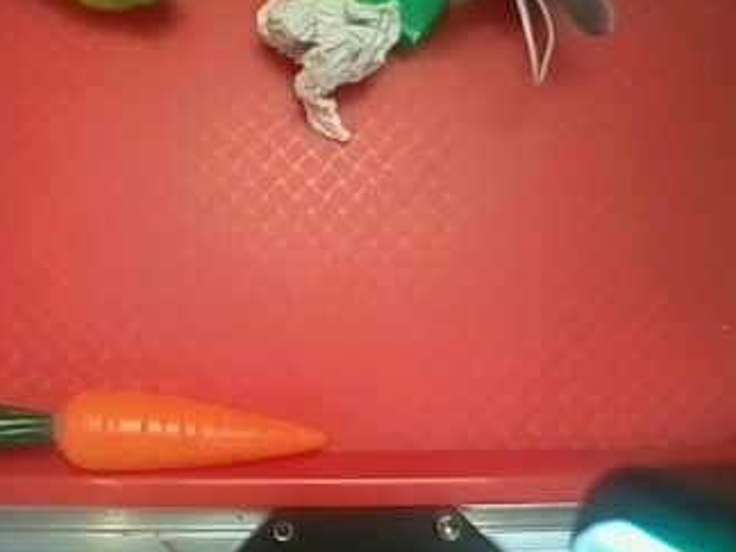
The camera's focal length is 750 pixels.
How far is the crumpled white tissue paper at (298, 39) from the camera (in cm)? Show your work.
Real size ≈ 4.5 cm
Edges: (256, 19), (369, 74)
Size in pixels = √((369 - 256)² + (74 - 19)²) = 126 px
Distance from the camera = focal length · real size / size in pixels = 750 · 4.5 / 126 = 26.8 cm
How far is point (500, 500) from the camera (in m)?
0.268
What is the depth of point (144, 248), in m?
0.282
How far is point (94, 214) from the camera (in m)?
0.282
